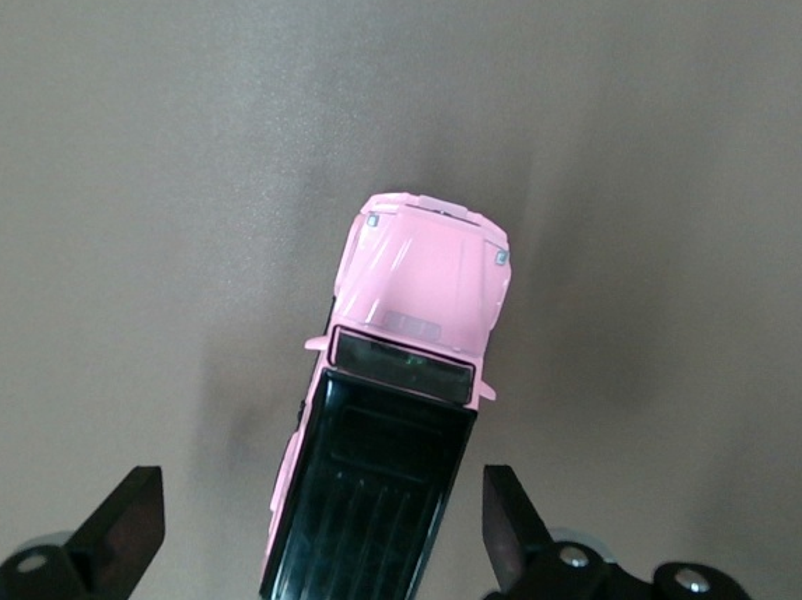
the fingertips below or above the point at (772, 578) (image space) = above
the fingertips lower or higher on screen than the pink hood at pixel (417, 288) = lower
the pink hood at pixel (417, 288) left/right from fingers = 0.028 metres right
